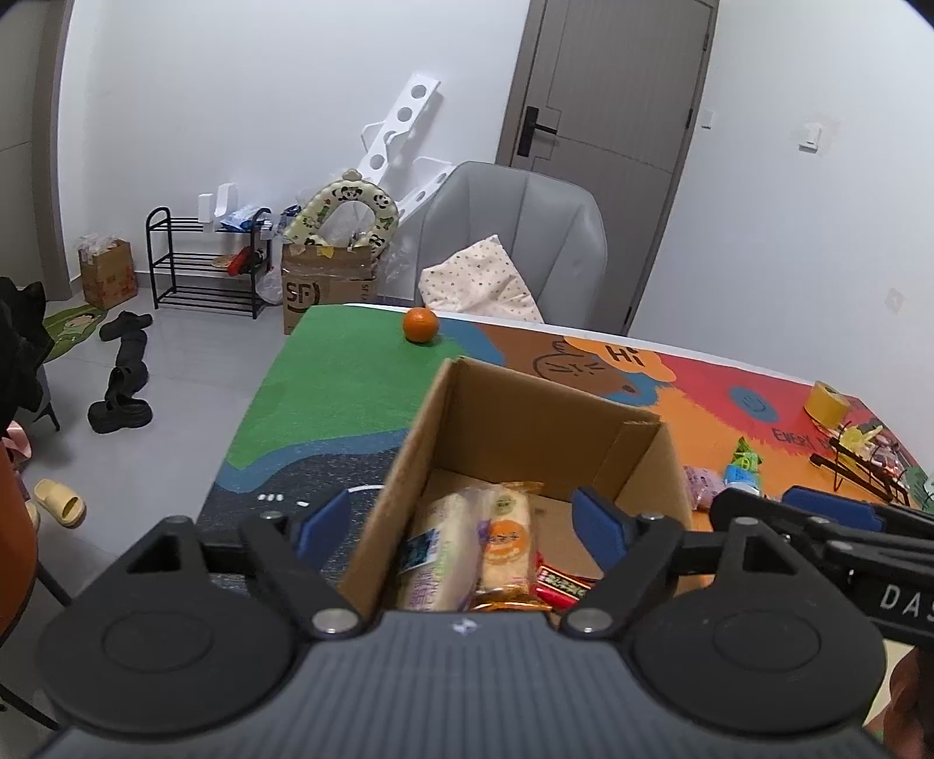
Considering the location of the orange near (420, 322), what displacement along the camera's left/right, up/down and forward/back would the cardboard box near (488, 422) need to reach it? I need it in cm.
Left: 6.6 cm, then up: 10.0 cm, then forward: 18.7 cm
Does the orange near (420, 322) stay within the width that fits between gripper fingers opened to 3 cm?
No
